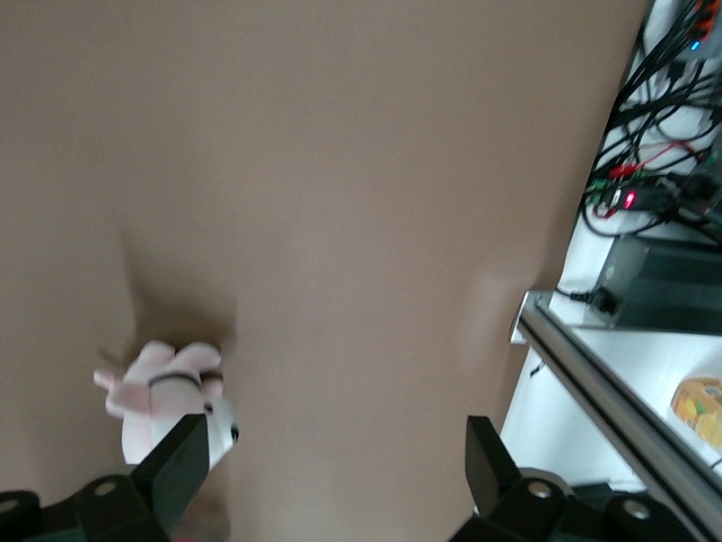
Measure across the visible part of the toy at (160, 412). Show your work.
Actual size ≈ 10.8 cm
Edge pixels: (123, 427), (221, 389)
Size in the image = √((221 − 123)² + (427 − 389)²) = 105 px
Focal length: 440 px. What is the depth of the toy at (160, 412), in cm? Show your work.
Depth = focal length × actual size ÷ size in the image = 440 × 10.8 ÷ 105 = 45.3 cm
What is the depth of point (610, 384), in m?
0.442
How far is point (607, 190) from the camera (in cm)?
53.6
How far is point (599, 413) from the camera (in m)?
0.424
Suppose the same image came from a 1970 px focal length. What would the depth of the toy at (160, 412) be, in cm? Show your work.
Depth = focal length × actual size ÷ size in the image = 1970 × 10.8 ÷ 105 = 202.6 cm
